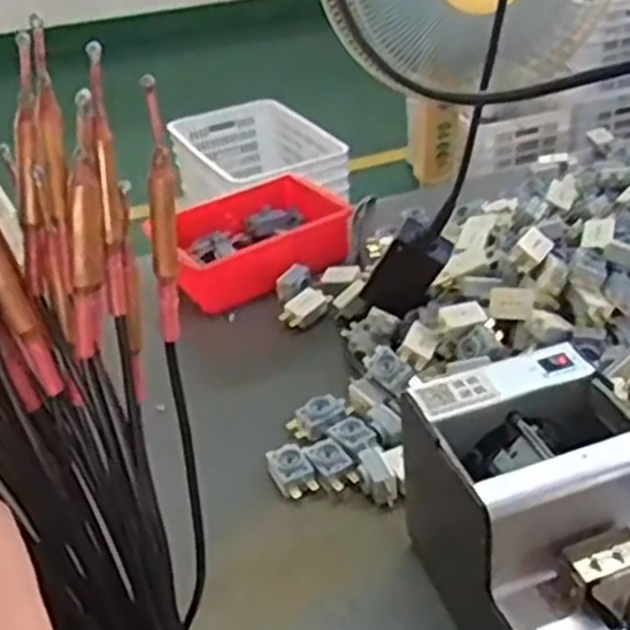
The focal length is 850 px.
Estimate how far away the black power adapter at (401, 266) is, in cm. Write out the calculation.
Edge pixels: (426, 227), (380, 309)
Physical size: about 8.8 cm
Size in pixels = sqrt((426 - 380)^2 + (309 - 227)^2) = 94 px
Distance from the camera = focal length * physical size / size in pixels = 850 * 8.8 / 94 = 79.6 cm
